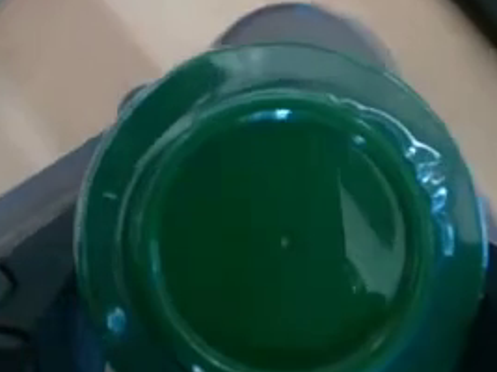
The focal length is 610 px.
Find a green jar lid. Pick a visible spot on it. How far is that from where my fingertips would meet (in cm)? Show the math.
Where the fingertips would meet: pixel (247, 214), depth ≈ 10.9 cm
Green jar lid: pixel (280, 242), depth ≈ 6.2 cm
Ahead = object depth − fingertip depth = 6.2 − 10.9 = -4.7 cm
Right of the fingertips ≈ -0.1 cm
Down from the fingertips ≈ -0.5 cm
Total distance = √(ahead² + right² + down²) = √((-4.7)² + (-0.1)² + (-0.5)²) = 4.7 cm
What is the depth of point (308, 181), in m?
0.063
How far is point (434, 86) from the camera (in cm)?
22.0
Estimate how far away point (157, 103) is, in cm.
7.0
